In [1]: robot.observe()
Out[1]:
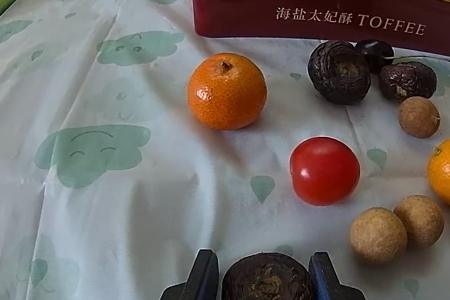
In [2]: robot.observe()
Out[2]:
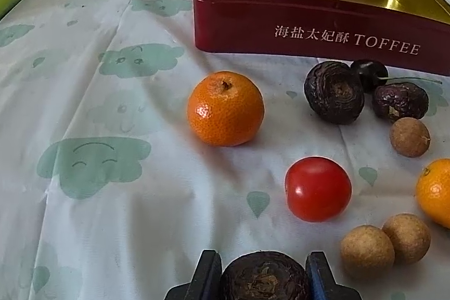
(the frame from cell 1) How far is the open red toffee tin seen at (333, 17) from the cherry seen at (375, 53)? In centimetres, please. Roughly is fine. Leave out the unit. 4
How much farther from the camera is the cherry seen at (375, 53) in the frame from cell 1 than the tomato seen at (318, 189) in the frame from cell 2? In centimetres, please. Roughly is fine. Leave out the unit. 5
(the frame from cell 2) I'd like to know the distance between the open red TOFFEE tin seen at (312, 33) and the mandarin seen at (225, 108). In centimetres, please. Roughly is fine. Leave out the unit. 11
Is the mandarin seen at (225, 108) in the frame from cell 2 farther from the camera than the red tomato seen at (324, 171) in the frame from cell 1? yes
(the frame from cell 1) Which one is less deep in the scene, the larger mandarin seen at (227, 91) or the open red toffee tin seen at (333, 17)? larger mandarin
